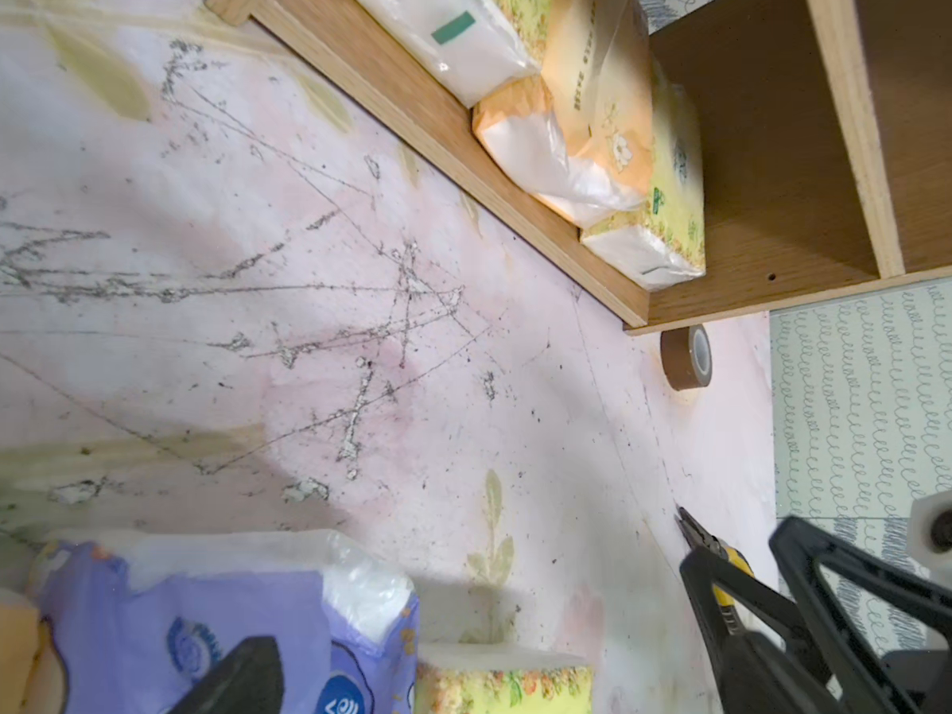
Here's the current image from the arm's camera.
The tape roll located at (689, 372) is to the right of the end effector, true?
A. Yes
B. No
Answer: A. Yes
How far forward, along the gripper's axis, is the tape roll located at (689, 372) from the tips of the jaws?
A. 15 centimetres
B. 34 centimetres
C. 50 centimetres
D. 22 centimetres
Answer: B. 34 centimetres
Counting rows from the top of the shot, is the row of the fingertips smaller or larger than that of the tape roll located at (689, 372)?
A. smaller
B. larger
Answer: B. larger
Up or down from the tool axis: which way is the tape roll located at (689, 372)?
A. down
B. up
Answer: A. down
